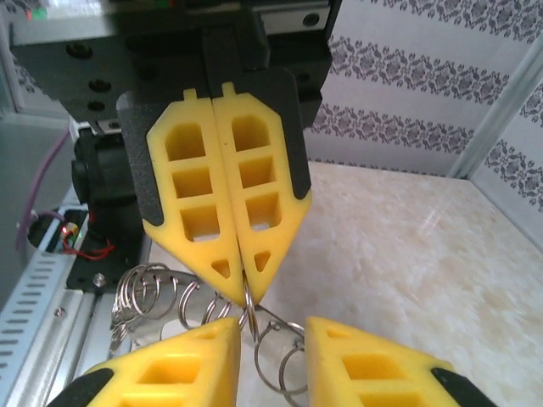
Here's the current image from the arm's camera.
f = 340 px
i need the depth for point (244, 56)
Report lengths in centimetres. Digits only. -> 9.7
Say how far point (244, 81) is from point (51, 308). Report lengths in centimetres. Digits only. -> 36.3
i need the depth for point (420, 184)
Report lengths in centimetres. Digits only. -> 74.2
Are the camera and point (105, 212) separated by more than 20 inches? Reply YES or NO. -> NO
